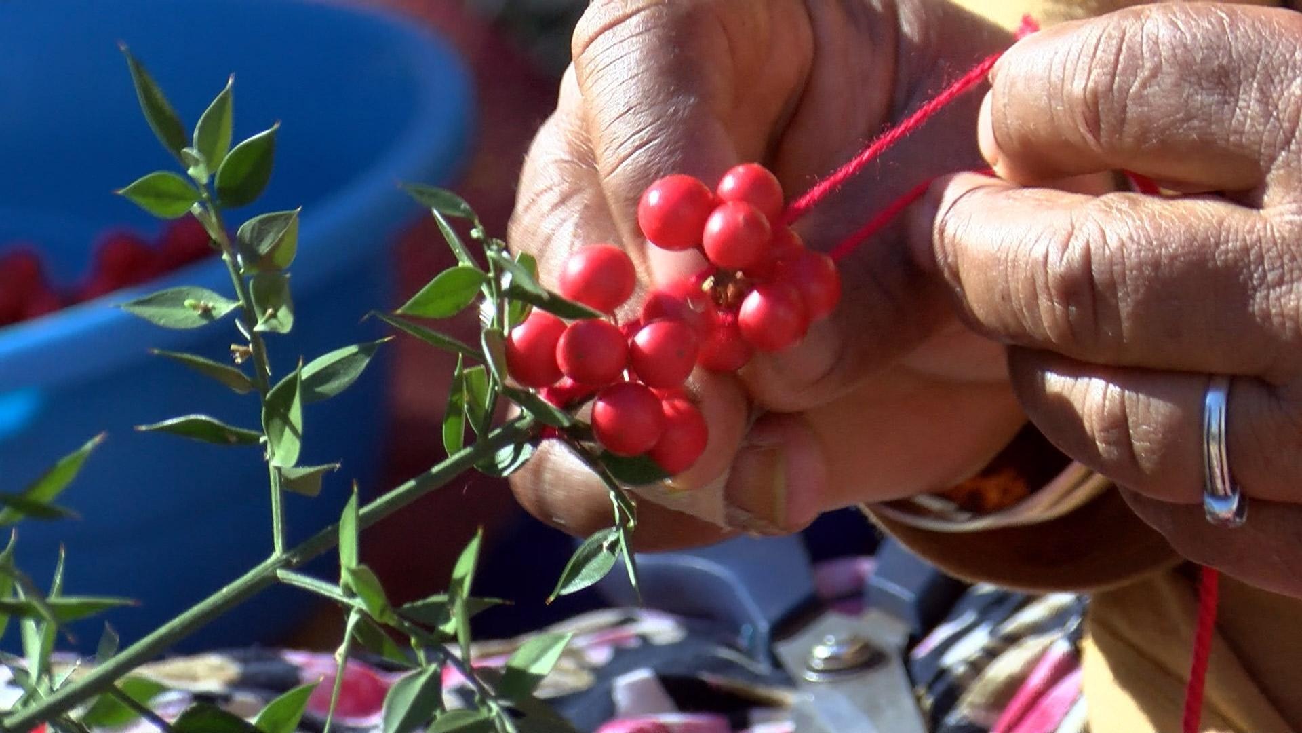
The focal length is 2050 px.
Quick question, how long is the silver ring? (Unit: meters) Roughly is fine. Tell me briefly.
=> It comes to about 0.02 m.
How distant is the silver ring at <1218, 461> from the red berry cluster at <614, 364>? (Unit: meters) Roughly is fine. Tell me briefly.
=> ~0.09 m
